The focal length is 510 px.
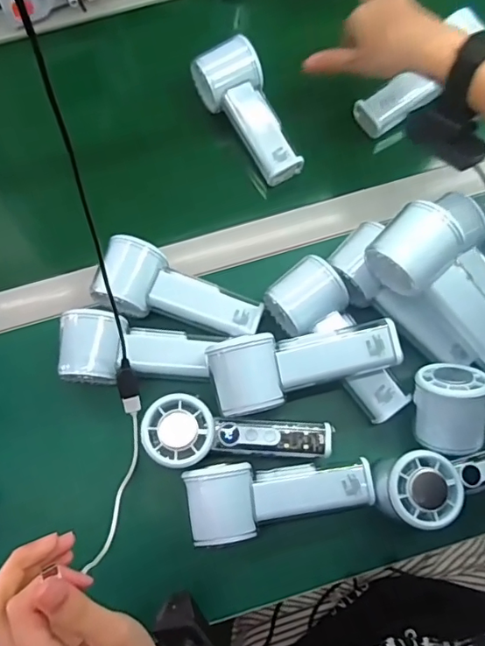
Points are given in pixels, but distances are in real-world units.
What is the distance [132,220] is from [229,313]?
1.578 feet

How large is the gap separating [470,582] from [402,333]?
12.07 inches

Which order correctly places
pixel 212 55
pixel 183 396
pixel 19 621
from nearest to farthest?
1. pixel 19 621
2. pixel 183 396
3. pixel 212 55

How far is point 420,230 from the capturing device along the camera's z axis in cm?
39.6

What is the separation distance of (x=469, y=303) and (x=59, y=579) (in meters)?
0.35

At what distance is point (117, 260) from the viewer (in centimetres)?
45.0

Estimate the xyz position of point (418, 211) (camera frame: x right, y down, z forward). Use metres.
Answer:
(0.138, -0.086, 0.405)

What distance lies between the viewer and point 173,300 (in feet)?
1.51

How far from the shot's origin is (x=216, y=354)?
40.8cm

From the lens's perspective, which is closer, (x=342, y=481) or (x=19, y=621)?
(x=19, y=621)

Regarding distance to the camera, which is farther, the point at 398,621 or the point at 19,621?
the point at 398,621

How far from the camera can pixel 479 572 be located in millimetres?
562

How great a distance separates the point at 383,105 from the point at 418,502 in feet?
1.27

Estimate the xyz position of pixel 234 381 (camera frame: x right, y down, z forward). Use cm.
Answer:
(-0.7, 4.7, 40.4)

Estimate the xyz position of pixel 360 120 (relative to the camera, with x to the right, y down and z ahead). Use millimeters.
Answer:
(125, -213, 552)

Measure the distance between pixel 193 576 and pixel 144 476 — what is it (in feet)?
0.31

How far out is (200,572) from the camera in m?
0.43

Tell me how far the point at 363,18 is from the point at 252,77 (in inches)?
4.75

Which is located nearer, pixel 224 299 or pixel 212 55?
pixel 224 299

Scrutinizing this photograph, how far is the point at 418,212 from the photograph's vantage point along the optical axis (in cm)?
40.5

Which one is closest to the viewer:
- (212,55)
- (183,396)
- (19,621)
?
(19,621)

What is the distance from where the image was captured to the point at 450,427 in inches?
16.34

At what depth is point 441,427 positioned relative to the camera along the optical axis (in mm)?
418
